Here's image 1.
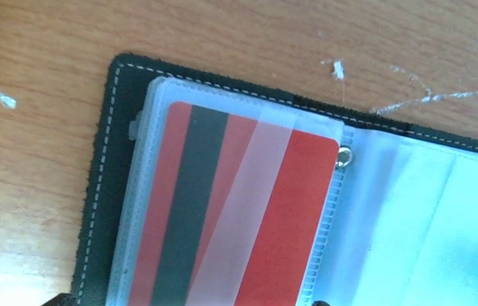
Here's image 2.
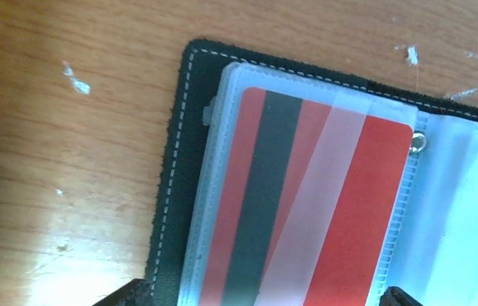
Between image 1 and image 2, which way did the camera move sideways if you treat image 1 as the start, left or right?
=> left
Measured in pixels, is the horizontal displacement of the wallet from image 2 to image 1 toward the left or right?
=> left
